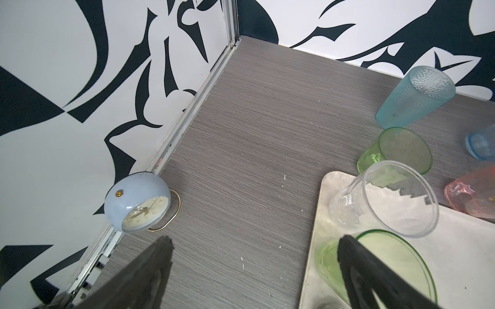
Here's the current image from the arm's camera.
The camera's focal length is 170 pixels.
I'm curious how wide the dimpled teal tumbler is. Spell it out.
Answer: Seventy-seven millimetres.
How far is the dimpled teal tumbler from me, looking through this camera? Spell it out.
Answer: Three hundred thirty-three millimetres.
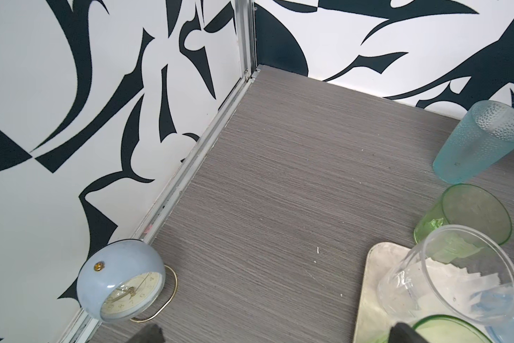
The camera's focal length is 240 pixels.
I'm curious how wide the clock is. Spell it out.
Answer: Eighty-eight millimetres.
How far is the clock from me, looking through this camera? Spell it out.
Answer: Two hundred fifty-four millimetres.
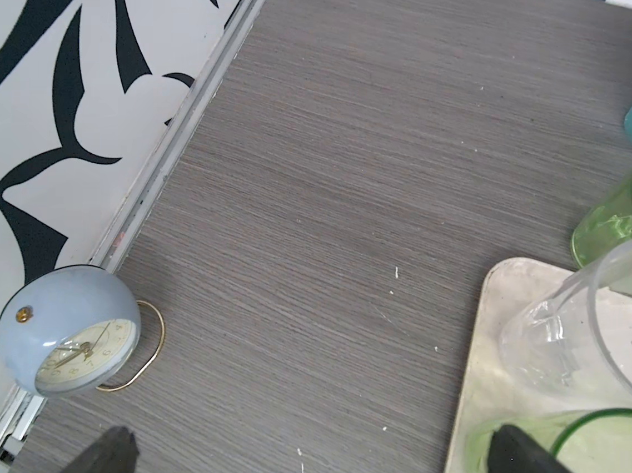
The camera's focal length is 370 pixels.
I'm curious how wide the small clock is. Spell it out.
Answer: Eighty-seven millimetres.
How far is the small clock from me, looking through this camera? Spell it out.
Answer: Two hundred forty-three millimetres.
